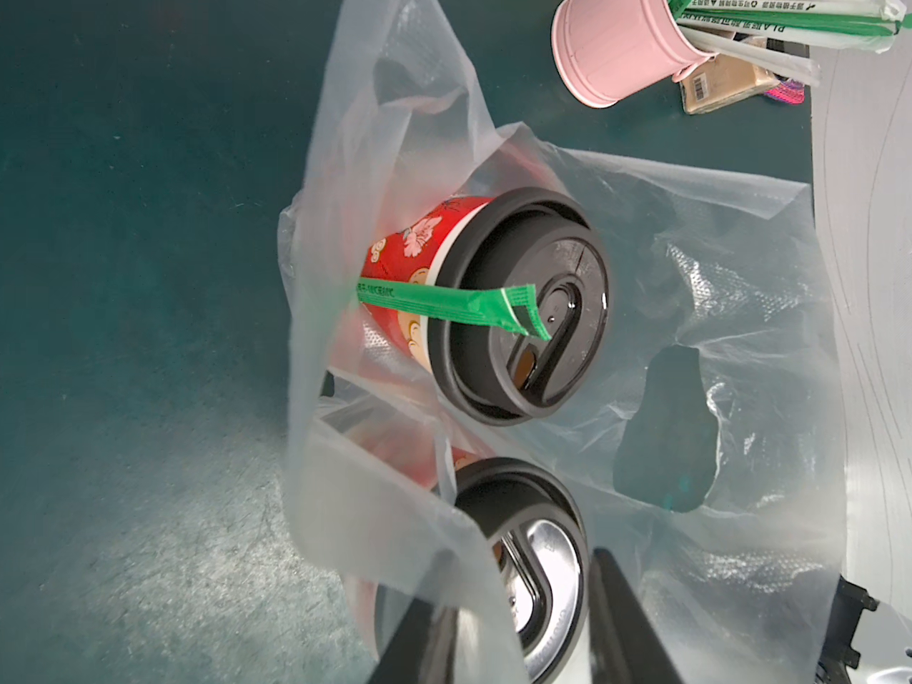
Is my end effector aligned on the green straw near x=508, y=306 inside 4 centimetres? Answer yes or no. Yes.
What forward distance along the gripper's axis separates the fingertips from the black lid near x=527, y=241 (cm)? Roughly 9.9 centimetres.
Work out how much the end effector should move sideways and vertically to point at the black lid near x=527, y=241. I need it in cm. 0.1 centimetres to the right, 3.3 centimetres up.
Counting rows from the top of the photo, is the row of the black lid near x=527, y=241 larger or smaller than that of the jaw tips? Smaller.
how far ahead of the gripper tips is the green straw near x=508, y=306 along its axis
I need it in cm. Roughly 6.4 centimetres.
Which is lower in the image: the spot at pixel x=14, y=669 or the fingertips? The spot at pixel x=14, y=669.
